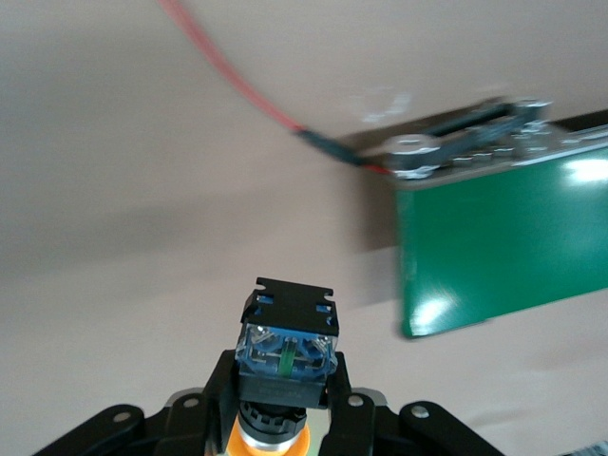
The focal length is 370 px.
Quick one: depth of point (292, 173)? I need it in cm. 28.9 centimeters
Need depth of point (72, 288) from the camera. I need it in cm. 31.0 centimeters
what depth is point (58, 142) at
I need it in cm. 24.5 centimeters
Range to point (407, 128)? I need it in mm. 286 millimeters
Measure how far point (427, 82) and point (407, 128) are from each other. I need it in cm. 3.6 centimeters
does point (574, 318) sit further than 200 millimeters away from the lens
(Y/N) Y
